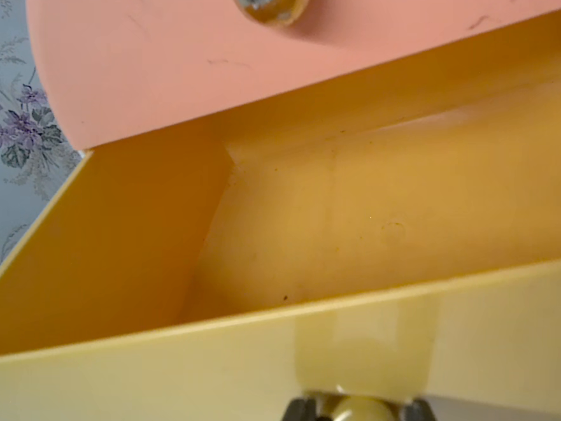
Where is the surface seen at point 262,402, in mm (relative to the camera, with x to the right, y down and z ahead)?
(-3, 40, 102)

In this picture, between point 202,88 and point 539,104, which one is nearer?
point 202,88

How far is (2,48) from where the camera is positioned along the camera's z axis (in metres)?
0.478

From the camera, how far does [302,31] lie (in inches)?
4.52

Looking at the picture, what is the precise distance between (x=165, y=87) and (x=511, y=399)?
0.122 m

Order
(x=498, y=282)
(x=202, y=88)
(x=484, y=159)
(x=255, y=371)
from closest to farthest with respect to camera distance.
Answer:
1. (x=498, y=282)
2. (x=255, y=371)
3. (x=202, y=88)
4. (x=484, y=159)

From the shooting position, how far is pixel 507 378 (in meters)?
0.081

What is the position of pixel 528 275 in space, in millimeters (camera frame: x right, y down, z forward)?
(40, 10, 64)

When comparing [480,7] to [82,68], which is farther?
[82,68]

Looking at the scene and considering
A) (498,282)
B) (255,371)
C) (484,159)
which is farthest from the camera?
(484,159)

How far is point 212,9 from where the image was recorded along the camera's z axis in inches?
4.67

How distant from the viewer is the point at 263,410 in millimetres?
104

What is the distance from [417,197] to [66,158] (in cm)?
47.2

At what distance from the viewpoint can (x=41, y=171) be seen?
0.527 m

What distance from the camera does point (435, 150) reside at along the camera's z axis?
7.40 inches

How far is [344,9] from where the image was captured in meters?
0.108

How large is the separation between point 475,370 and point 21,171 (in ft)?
1.774

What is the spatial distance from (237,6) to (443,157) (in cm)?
11.6

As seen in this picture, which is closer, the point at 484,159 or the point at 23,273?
the point at 23,273

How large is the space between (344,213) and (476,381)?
0.115 meters

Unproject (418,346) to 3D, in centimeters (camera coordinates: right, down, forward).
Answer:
(2.7, 2.4, 8.0)

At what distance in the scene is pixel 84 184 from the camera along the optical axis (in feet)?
0.552
